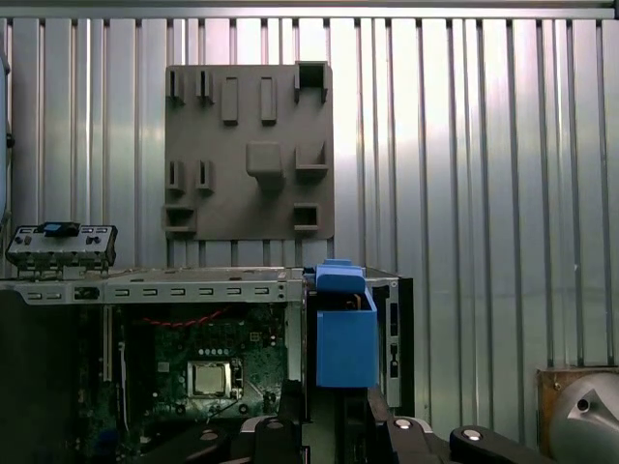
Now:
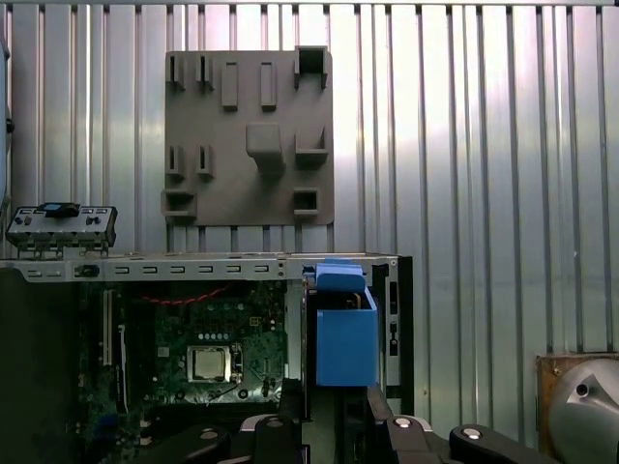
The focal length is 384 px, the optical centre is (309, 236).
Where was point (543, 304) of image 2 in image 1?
[543, 317]
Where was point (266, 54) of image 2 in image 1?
[266, 69]
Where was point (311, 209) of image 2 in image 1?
[312, 224]
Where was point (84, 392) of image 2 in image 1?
[84, 408]
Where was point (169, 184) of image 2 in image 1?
[169, 199]
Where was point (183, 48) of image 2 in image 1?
[183, 62]
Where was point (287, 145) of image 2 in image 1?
[287, 159]
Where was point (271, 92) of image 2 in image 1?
[271, 106]
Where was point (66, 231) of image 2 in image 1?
[66, 251]
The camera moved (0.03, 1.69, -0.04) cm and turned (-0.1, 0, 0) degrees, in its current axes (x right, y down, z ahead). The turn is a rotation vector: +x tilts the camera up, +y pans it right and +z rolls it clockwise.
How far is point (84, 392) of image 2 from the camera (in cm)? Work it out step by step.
Same point in image 1: (84, 408)
Lens distortion: small
Corrected for the turn = (84, 408) rotated by (0.1, 0, 0) degrees = (84, 407)
Shift in y = 407 - 392 = 15 px
Pixels from centre = 407 - 236 = 171 px
Depth = (focal length * move down - pixels from centre * move ahead) / shift = (384 * 1.69 - 171 * (-0.04)) / 15 = (648.96 - (-6.84)) / 15 = 655.8 / 15 = 43.7 cm
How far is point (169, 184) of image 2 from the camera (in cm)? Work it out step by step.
Same point in image 1: (169, 199)
Lens distortion: small
Corrected for the turn = (169, 199) rotated by (0.1, 0, 0) degrees = (169, 198)
Shift in y = 198 - 184 = 14 px
Pixels from centre = 198 - 236 = -38 px
Depth = (focal length * move down - pixels from centre * move ahead) / shift = (384 * 1.69 - (-38) * (-0.04)) / 14 = (648.96 - 1.52) / 14 = 647.44 / 14 = 46.2 cm
